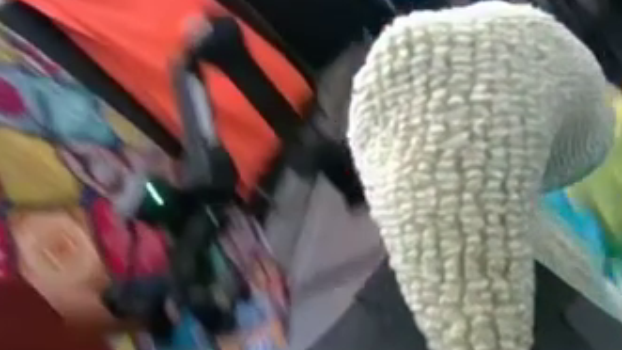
The camera's distance to the spot at 414,72 comes out to eight centimetres.
Of the two, the spot at 508,70 and the spot at 15,209, the farther is the spot at 15,209.
The spot at 100,36 sits deeper in the scene than the spot at 523,168, by two hundred ninety-two centimetres.
Relative to the camera, the spot at 115,143 sits at a depth of two hundred seventy-nine centimetres.
The distance from the camera to the spot at 15,127 is two hundred fifty-two centimetres.
The distance separating the spot at 115,143 and the spot at 100,36 is roughly fifty-seven centimetres.
The vector from the spot at 15,127 to the spot at 508,70 has a length of two hundred seventy centimetres.
